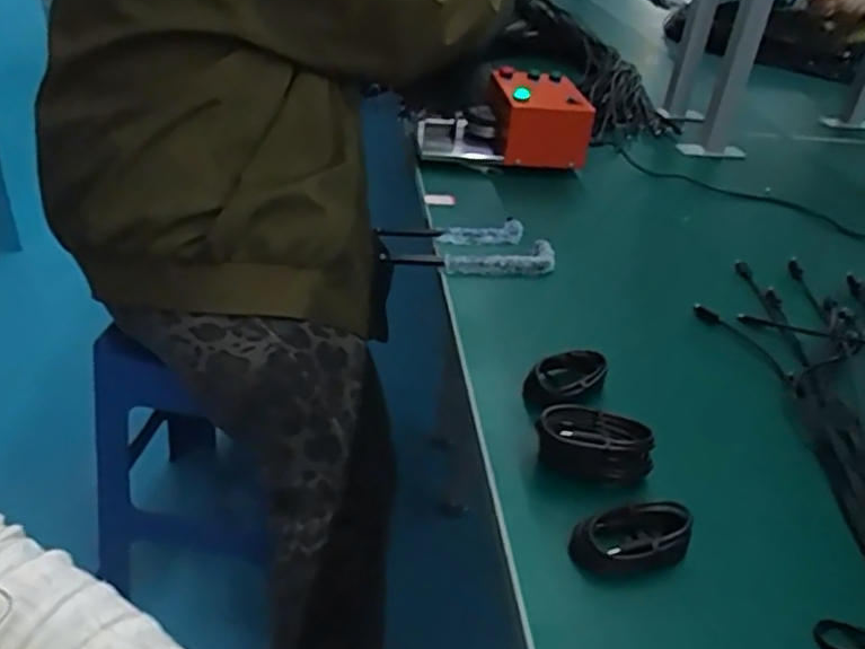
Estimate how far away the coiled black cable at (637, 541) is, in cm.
44.6
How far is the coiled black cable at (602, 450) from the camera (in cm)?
49.7
